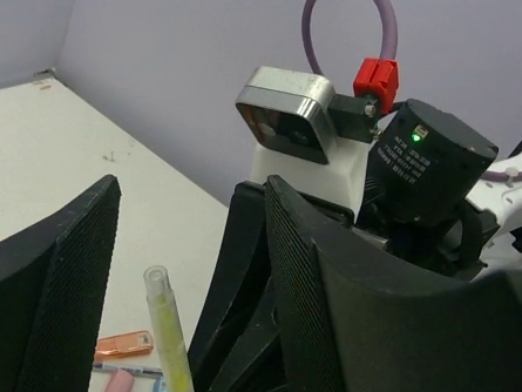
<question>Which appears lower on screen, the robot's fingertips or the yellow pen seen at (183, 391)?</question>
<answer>The yellow pen seen at (183, 391)</answer>
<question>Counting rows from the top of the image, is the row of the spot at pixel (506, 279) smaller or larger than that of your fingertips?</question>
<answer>Larger</answer>
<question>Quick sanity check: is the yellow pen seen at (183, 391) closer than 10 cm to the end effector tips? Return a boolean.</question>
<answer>True</answer>
